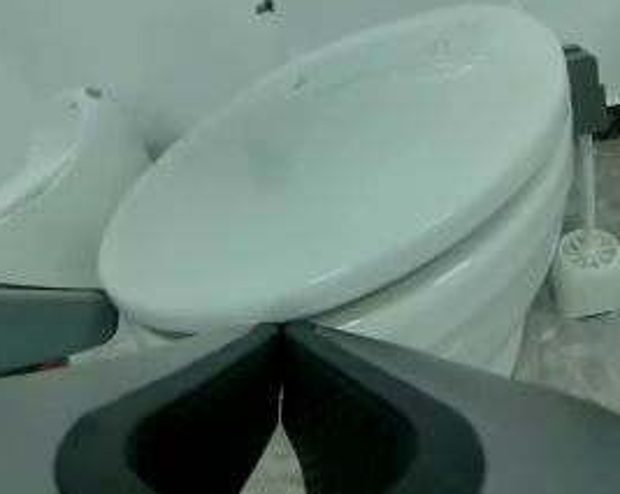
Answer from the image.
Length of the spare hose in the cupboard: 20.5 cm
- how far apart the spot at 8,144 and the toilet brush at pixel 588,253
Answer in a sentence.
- The spot at 8,144 and the toilet brush at pixel 588,253 sit about 197.7 centimeters from each other.
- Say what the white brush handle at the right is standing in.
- a white holder on the floor
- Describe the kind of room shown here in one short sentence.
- It looks like a bathroom with pale walls and a grey floor.
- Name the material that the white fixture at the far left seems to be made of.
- glossy white ceramic
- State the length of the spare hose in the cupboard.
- The spare hose in the cupboard is 20.5 cm long.
